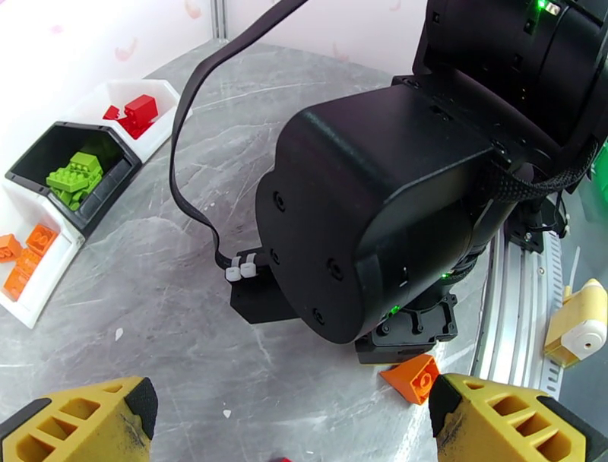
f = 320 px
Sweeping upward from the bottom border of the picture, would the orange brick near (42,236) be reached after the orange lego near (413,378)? yes
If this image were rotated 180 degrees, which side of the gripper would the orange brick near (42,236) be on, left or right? right
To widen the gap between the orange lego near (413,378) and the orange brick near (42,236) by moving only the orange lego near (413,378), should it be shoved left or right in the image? right
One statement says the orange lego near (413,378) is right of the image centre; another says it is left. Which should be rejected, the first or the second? the second
